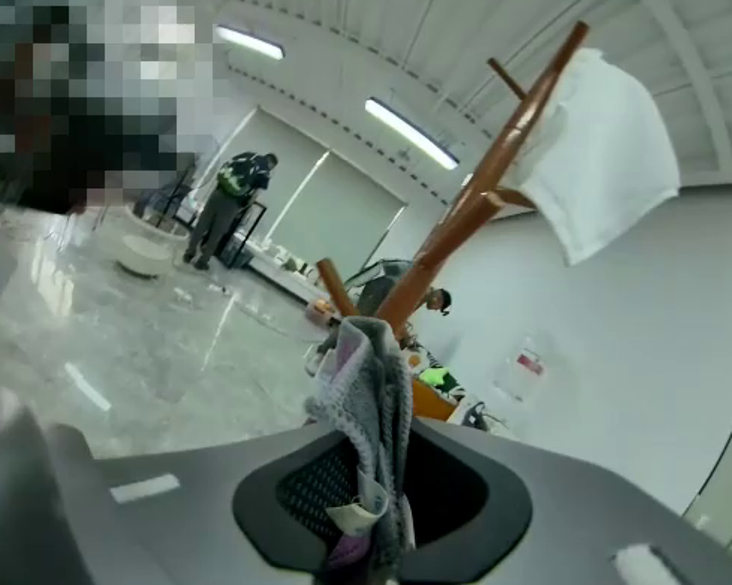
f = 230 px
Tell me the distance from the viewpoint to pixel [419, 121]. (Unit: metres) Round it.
2.3
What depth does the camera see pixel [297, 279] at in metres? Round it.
3.7
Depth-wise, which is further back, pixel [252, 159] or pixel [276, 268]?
pixel [276, 268]
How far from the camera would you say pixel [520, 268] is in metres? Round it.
1.9
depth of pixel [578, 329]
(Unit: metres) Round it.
1.1
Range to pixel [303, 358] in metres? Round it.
2.1
